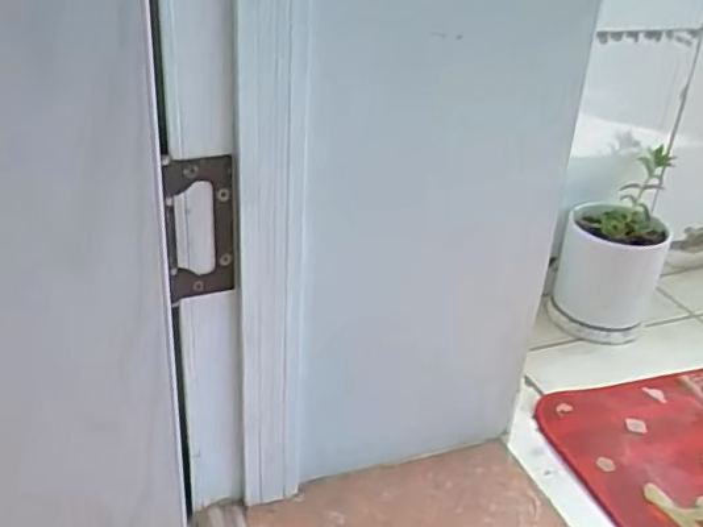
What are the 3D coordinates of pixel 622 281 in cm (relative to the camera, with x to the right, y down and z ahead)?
(33.9, 2.2, 92.0)

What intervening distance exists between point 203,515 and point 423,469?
0.195 m

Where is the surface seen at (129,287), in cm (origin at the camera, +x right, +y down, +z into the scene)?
(-13.3, 1.5, 43.9)

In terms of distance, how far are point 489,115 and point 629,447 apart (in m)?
0.405

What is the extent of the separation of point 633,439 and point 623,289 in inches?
8.54

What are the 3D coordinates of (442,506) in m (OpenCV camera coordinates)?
(0.078, 0.206, 0.625)

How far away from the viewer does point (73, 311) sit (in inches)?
17.30

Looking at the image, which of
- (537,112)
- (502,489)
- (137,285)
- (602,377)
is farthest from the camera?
(602,377)

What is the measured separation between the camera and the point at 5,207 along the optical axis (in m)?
0.414

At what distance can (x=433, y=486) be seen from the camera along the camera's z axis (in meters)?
0.640

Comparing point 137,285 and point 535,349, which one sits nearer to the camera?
point 137,285

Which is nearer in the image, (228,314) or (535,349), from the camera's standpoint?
(228,314)

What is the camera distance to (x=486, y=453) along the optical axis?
0.683 m

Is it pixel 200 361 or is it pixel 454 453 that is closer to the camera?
pixel 200 361

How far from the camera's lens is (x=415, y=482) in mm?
643

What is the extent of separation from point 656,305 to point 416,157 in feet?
1.775

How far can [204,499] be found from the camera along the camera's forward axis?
602 millimetres

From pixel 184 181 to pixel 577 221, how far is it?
618 mm

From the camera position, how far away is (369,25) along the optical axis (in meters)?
0.509

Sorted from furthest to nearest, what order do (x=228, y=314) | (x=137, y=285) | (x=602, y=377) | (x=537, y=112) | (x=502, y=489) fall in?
(x=602, y=377), (x=502, y=489), (x=537, y=112), (x=228, y=314), (x=137, y=285)

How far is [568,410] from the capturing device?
800 mm

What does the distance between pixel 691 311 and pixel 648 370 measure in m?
0.185

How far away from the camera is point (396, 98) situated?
564mm
